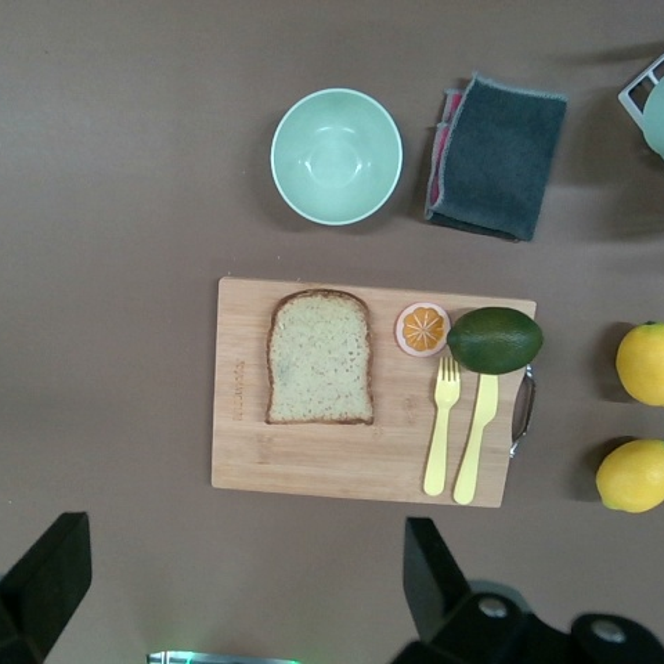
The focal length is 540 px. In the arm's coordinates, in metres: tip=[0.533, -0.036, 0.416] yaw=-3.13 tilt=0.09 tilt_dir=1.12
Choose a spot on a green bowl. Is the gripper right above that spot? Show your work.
Green bowl: at (336, 151)
Where the gripper would land: (287, 317)
Gap right in the image ≈ 0.052 m
Gap up in the image ≈ 0.164 m
Image right, in the arm's axes = (cos(yaw), sin(yaw)) = (cos(-3.13), sin(-3.13)) = (-1.000, -0.012)
Image up, in the arm's axes = (-sin(yaw), cos(yaw)) = (0.012, -1.000)
Move = gap right × image right + gap up × image up = 0.052 × (-1.000, -0.012) + 0.164 × (0.012, -1.000) = (-0.050, -0.165) m
New position = tip + move = (0.533, -0.036) + (-0.050, -0.165) = (0.483, -0.201) m
Length of the move = √((-0.050)² + (-0.165)²) = 0.172 m
Lined up (within 0.02 m)? 0.172 ≥ 0.02, so no
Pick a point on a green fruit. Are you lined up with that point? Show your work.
Green fruit: at (494, 339)
Where the gripper would land: (287, 317)
Gap right in the image ≈ 0.195 m
Gap up in the image ≈ -0.013 m
Image right, in the arm's axes = (cos(yaw), sin(yaw)) = (cos(-3.13), sin(-3.13)) = (-1.000, -0.012)
Image up, in the arm's axes = (-sin(yaw), cos(yaw)) = (0.012, -1.000)
Move = gap right × image right + gap up × image up = 0.195 × (-1.000, -0.012) + (-0.013) × (0.012, -1.000) = (-0.195, 0.011) m
New position = tip + move = (0.533, -0.036) + (-0.195, 0.011) = (0.338, -0.025) m
Length of the move = √((-0.195)² + 0.011²) = 0.195 m
Lined up (within 0.02 m)? 0.195 ≥ 0.02, so no
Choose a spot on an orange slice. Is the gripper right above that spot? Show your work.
Orange slice: at (423, 324)
Where the gripper would land: (287, 317)
Gap right in the image ≈ 0.141 m
Gap up in the image ≈ -0.008 m
Image right, in the arm's axes = (cos(yaw), sin(yaw)) = (cos(-3.13), sin(-3.13)) = (-1.000, -0.012)
Image up, in the arm's axes = (-sin(yaw), cos(yaw)) = (0.012, -1.000)
Move = gap right × image right + gap up × image up = 0.141 × (-1.000, -0.012) + (-0.008) × (0.012, -1.000) = (-0.141, 0.006) m
New position = tip + move = (0.533, -0.036) + (-0.141, 0.006) = (0.392, -0.030) m
Length of the move = √((-0.141)² + 0.006²) = 0.141 m
Lined up (within 0.02 m)? 0.141 ≥ 0.02, so no
